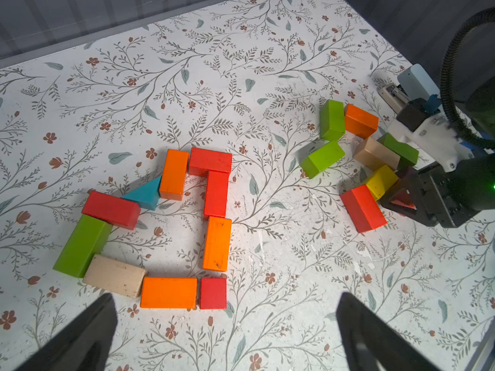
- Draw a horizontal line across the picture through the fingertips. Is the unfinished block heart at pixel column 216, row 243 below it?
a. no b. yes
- a
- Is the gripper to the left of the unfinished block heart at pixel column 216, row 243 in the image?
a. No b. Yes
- a
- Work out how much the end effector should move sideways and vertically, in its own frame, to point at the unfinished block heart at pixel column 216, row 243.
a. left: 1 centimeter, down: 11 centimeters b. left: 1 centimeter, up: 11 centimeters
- a
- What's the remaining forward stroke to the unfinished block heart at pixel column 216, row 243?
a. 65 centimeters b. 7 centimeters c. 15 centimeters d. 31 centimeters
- c
